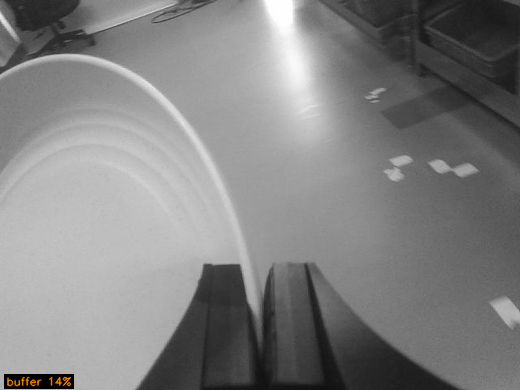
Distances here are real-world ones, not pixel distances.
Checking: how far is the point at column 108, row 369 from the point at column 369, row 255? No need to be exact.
approx. 4 feet
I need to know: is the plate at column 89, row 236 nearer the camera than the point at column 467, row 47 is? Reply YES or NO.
YES
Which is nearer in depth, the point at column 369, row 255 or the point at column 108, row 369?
the point at column 108, row 369
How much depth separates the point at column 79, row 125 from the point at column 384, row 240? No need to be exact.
approx. 4 feet
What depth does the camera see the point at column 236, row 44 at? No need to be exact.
approx. 9 feet
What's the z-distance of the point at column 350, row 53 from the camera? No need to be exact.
approx. 7 feet
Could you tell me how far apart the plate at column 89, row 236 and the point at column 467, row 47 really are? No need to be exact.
approx. 5 feet
